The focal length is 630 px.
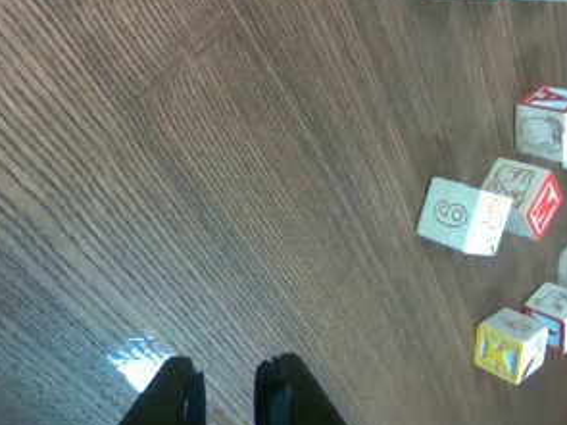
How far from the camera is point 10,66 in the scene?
161mm

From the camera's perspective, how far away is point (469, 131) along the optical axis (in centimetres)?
32.6

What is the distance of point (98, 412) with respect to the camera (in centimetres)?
21.7

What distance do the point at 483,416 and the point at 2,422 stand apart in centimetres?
33.9

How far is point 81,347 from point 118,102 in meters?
0.081

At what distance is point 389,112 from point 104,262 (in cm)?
14.3

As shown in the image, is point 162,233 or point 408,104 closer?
point 162,233

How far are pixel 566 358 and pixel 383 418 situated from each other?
0.238 metres

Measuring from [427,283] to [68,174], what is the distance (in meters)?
0.216

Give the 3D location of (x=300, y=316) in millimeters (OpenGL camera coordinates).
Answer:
(7, -45, -276)

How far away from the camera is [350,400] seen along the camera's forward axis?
0.321 m

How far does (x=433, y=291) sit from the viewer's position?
347 mm

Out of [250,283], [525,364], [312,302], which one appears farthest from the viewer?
[525,364]

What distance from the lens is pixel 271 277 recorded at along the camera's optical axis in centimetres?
25.6

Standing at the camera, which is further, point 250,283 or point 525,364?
point 525,364

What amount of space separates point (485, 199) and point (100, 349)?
0.607ft

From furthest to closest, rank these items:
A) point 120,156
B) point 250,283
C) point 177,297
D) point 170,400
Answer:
point 250,283
point 177,297
point 120,156
point 170,400

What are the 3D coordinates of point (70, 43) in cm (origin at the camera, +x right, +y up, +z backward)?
(-6.1, 4.8, -17.0)

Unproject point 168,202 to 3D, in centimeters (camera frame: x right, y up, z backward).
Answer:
(-3.9, 0.3, -21.0)

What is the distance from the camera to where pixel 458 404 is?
40.7 centimetres

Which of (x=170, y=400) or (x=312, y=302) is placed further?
(x=312, y=302)

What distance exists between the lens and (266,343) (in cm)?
26.5

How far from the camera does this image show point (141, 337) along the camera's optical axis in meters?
0.219
